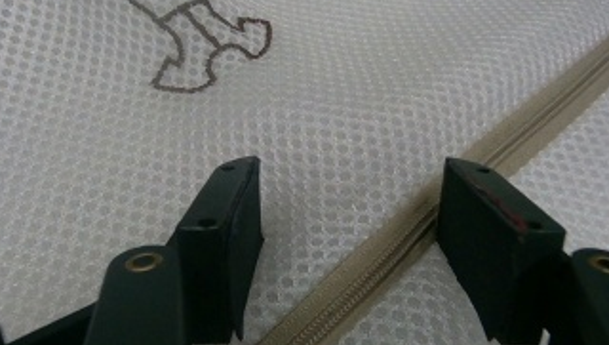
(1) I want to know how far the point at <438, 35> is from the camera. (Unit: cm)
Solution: That's 16.2 cm.
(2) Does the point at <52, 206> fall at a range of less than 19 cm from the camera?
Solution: yes
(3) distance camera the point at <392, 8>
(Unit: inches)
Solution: Roughly 6.8 in.
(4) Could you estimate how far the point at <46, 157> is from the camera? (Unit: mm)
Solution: Maybe 132 mm.
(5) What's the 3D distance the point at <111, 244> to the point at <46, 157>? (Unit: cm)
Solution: Approximately 3.9 cm.
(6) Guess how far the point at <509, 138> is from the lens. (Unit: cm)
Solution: Its depth is about 12.3 cm.
